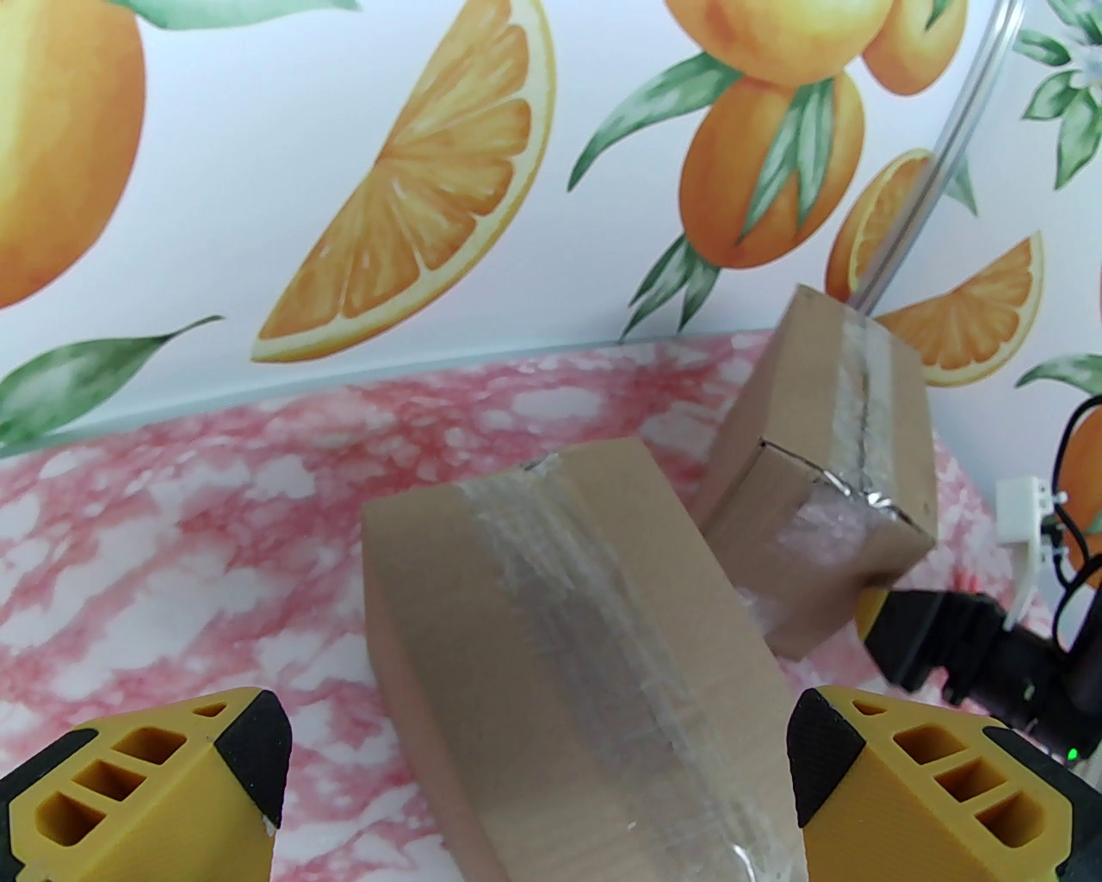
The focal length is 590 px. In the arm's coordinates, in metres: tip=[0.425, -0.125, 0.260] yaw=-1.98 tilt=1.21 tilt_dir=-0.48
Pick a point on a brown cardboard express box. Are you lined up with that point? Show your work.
Brown cardboard express box: pixel (587, 699)
Spot straight below the gripper: (454, 782)
Error right in the image ≈ 0.045 m
Error up in the image ≈ 0.030 m
Image right, in the arm's axes = (cos(yaw), sin(yaw)) = (cos(-1.98), sin(-1.98)) = (-0.398, -0.917)
Image up, in the arm's axes = (-sin(yaw), cos(yaw)) = (0.917, -0.398)
Move = error right · image right + error up · image up = 0.045 · (-0.398, -0.917) + 0.030 · (0.917, -0.398) = (0.010, -0.053) m
Goal = tip + move = (0.425, -0.125) + (0.010, -0.053) = (0.435, -0.178) m
Length of the move = √(0.010² + (-0.053)²) = 0.054 m
Lined up (within 0.02 m)? 0.054 ≥ 0.02, so no
